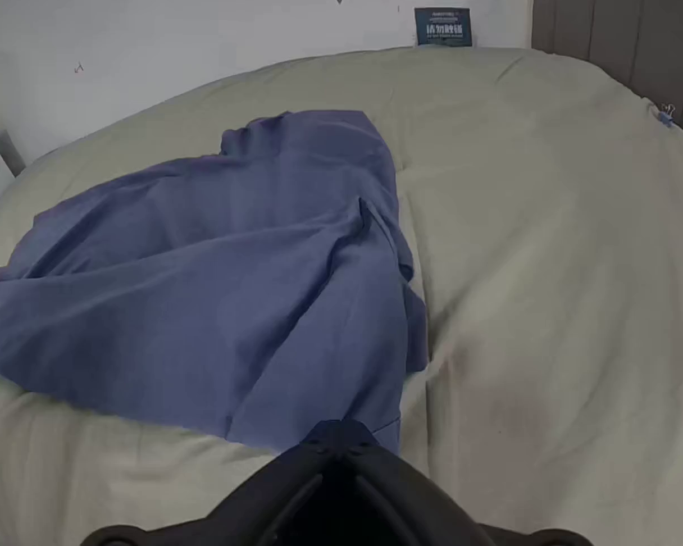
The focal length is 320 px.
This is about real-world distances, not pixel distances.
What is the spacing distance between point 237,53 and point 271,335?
102.1 centimetres

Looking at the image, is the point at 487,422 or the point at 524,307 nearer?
the point at 487,422

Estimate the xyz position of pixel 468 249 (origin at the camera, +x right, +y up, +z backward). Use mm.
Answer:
(93, 18, -222)

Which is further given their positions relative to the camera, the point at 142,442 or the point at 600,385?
the point at 142,442

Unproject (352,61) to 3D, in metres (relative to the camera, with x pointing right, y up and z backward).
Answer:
(0.026, 0.522, -0.679)

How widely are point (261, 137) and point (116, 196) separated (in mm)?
173

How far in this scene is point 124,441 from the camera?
0.540 ft

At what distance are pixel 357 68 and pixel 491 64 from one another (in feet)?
0.942

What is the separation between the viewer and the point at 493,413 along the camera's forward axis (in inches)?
5.92

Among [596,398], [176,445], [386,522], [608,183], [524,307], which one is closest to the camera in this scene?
[386,522]

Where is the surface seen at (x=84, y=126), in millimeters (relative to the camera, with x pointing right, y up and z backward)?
(-1044, 606, -936)

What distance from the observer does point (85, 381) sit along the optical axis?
0.585 feet

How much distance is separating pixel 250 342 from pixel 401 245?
117 mm

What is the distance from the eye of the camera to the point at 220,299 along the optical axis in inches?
7.64

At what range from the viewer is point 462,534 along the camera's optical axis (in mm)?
47

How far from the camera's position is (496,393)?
15.7 cm

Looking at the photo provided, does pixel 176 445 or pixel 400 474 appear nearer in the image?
pixel 400 474

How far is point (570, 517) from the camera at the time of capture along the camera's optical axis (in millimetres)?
104

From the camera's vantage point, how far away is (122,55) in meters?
0.766

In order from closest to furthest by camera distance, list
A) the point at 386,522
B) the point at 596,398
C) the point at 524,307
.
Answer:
the point at 386,522, the point at 596,398, the point at 524,307

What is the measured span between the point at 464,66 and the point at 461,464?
0.678 m

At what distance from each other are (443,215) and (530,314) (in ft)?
0.348

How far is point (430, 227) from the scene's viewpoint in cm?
24.3
